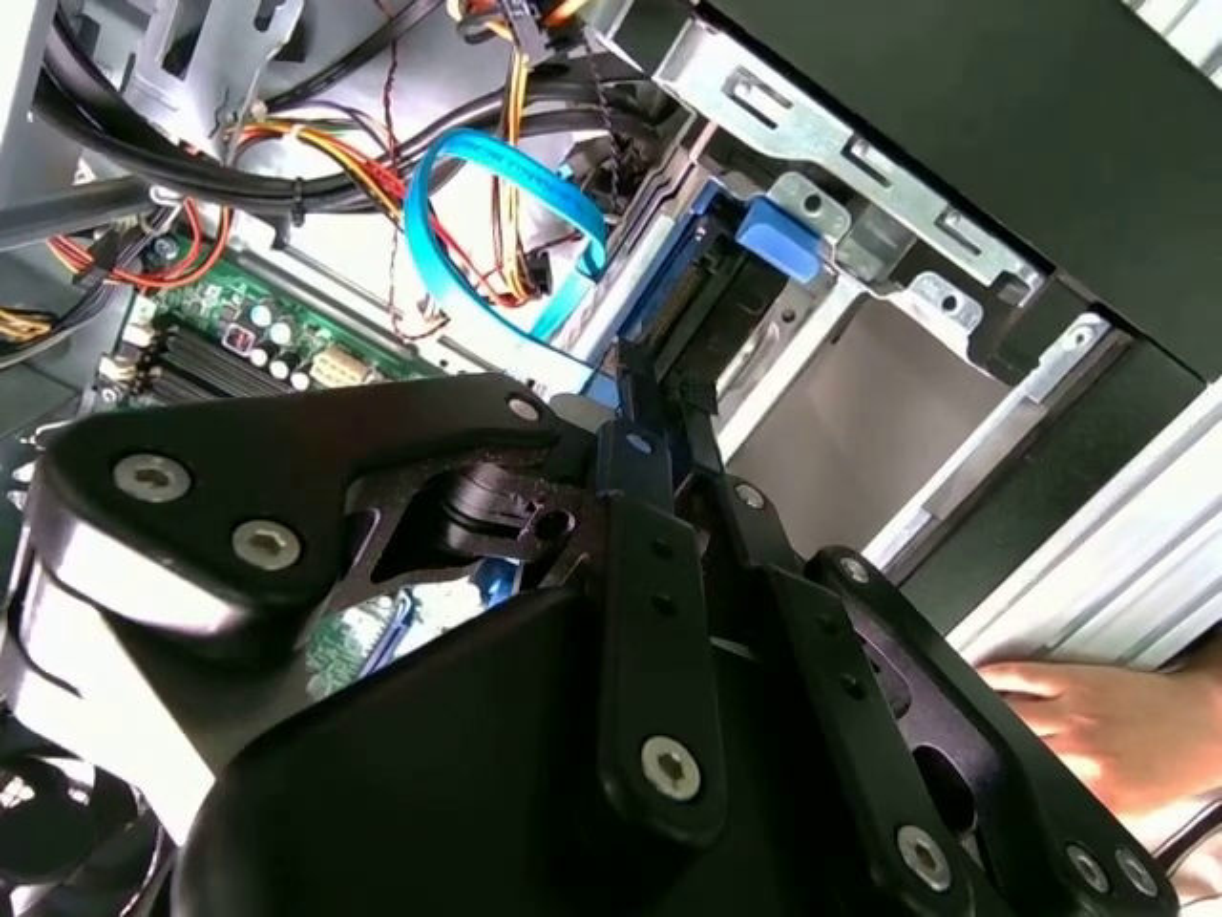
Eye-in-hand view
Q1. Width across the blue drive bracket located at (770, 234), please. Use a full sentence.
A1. The real width of the blue drive bracket located at (770, 234) is roughly 0.4 inches.

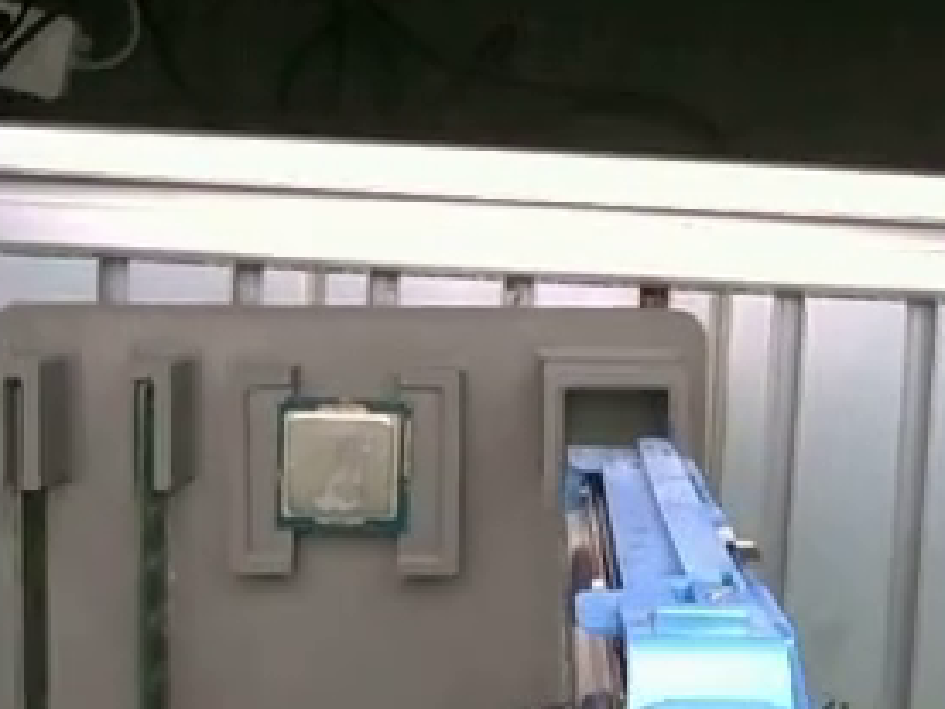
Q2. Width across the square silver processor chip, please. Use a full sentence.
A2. The real width of the square silver processor chip is roughly 1.4 inches.

